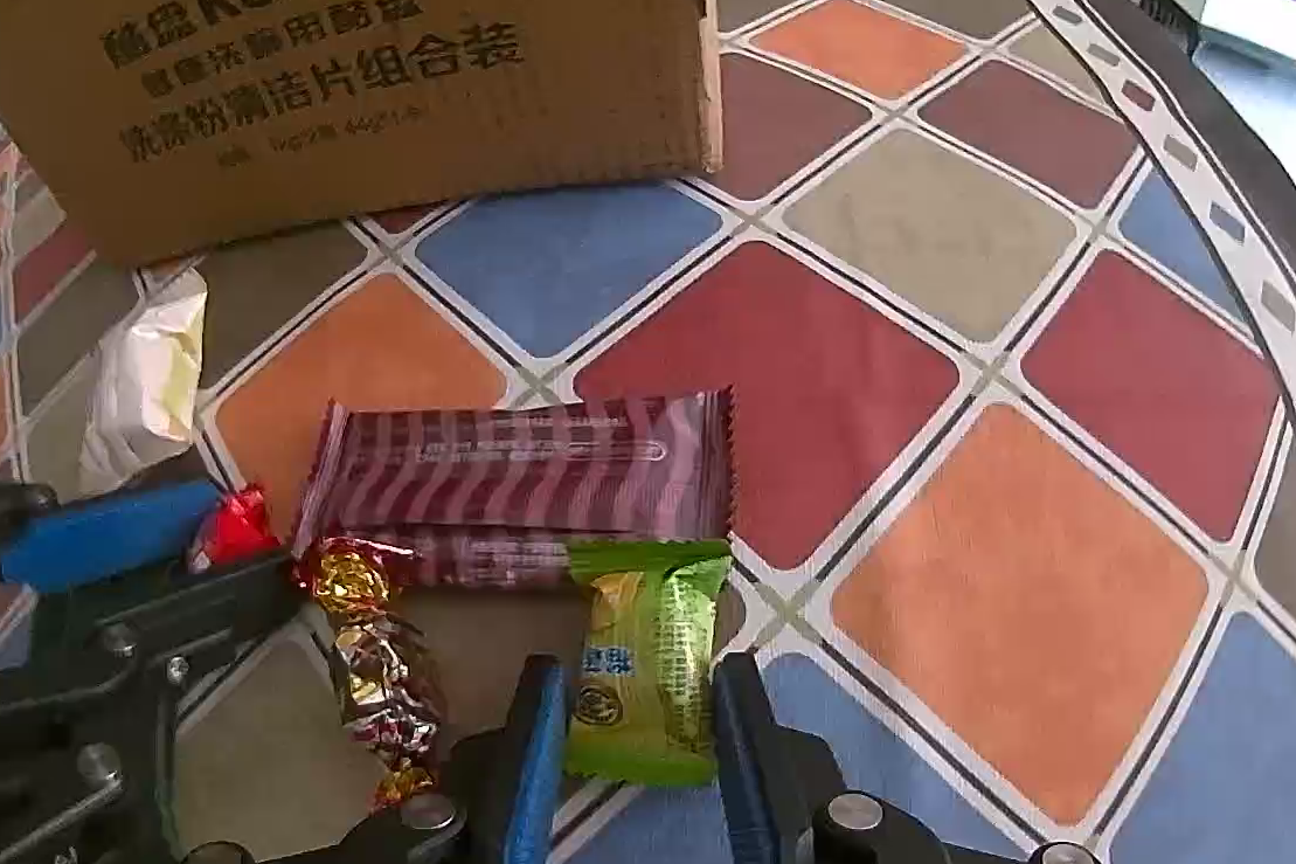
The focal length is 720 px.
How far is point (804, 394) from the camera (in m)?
0.155
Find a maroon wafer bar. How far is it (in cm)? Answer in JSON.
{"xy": [487, 491], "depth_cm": 14.3}
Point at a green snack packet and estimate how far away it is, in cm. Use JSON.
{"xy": [643, 707], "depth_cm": 11.3}
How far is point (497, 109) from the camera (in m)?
0.169
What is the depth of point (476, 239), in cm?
19.4
